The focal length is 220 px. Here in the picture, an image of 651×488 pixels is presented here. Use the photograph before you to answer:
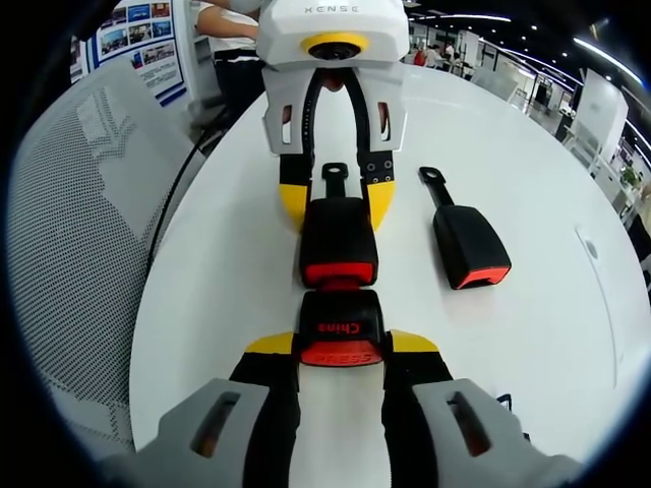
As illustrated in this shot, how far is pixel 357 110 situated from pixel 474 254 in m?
0.135

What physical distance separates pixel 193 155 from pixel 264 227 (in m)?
0.197

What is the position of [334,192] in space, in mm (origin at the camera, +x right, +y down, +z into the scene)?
(0, -47, 204)

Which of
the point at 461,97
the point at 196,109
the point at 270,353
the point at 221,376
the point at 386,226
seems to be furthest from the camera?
the point at 196,109

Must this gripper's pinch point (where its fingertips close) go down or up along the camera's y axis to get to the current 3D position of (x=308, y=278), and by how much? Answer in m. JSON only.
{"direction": "up", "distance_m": 0.038}

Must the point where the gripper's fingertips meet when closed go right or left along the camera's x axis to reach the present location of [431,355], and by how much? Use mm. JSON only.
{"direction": "right", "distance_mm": 39}

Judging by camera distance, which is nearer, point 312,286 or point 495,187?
point 312,286

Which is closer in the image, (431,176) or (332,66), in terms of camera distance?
(332,66)

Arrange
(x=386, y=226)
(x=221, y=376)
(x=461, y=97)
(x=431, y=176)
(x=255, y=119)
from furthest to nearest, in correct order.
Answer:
(x=461, y=97) → (x=255, y=119) → (x=431, y=176) → (x=386, y=226) → (x=221, y=376)

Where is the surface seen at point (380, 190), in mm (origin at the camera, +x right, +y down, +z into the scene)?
(36, -39, 160)

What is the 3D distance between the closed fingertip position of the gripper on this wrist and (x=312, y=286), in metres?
0.042

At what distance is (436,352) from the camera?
0.257 feet

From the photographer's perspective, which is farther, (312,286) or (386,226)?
(386,226)

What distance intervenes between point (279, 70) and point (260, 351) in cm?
15.7

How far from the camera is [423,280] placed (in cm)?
15.7

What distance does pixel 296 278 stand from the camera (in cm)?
16.1

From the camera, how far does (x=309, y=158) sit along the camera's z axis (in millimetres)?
141

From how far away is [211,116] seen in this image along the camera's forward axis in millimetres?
1469

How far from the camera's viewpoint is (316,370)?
0.119 metres

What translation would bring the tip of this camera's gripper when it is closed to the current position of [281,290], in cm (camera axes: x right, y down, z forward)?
(-4.3, -2.5, 2.9)

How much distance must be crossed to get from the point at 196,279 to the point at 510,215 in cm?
34.8

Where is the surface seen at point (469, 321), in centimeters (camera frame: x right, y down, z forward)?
(10.4, 6.2, 13.3)

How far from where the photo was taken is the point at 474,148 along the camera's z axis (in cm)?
29.1

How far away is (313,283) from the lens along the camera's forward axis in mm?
144

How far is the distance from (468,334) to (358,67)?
0.202m

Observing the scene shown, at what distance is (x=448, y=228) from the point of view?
0.157 metres

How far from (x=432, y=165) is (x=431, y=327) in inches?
8.26
